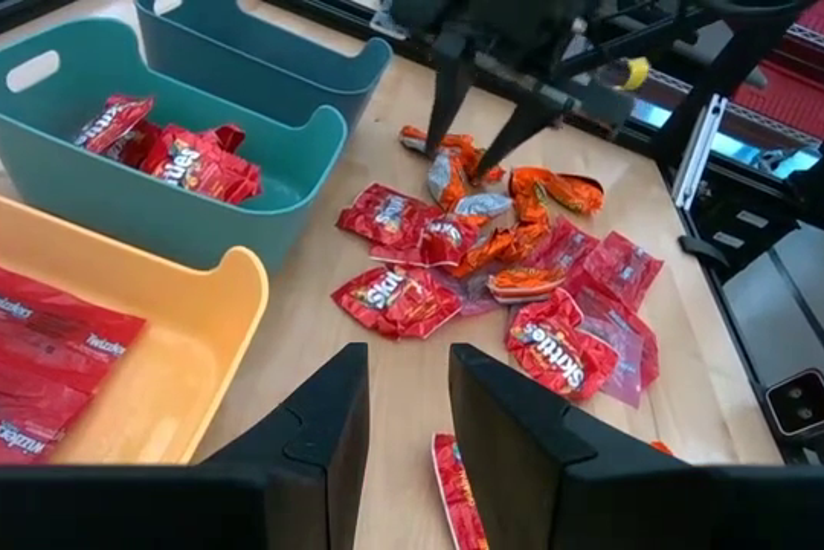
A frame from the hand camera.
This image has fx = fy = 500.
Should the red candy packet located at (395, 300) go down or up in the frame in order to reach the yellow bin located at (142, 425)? down
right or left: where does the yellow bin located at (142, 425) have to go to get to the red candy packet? right
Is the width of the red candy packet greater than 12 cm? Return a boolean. False
